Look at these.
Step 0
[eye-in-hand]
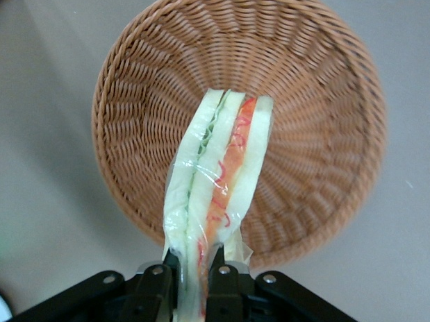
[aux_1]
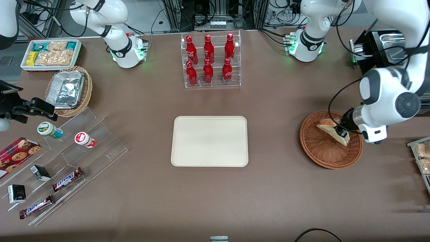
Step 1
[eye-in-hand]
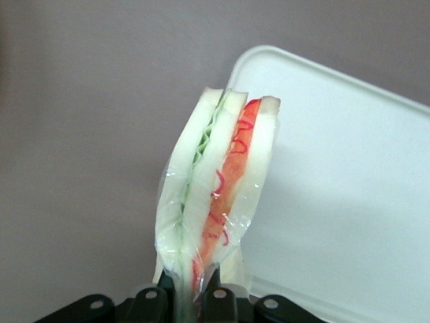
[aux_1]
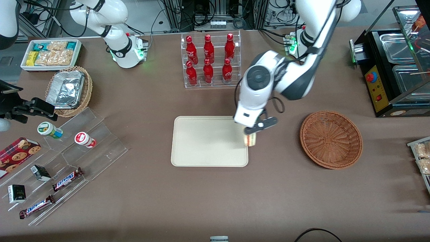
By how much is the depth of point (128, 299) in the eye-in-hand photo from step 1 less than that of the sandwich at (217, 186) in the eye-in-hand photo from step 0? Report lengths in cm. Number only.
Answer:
2.8
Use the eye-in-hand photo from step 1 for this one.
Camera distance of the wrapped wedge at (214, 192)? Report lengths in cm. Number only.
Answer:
14.1
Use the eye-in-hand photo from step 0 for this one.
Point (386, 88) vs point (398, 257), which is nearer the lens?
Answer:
point (386, 88)
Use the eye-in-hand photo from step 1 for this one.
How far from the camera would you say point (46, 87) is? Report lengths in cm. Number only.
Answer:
34.0
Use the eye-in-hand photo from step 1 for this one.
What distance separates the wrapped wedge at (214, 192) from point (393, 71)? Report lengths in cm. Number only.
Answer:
28.0
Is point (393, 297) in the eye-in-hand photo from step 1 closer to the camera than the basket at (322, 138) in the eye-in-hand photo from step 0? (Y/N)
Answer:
N.
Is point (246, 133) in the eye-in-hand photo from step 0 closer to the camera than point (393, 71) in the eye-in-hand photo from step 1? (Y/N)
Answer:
Y.
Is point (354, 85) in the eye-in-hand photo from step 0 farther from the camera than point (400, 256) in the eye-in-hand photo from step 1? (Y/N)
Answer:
N.
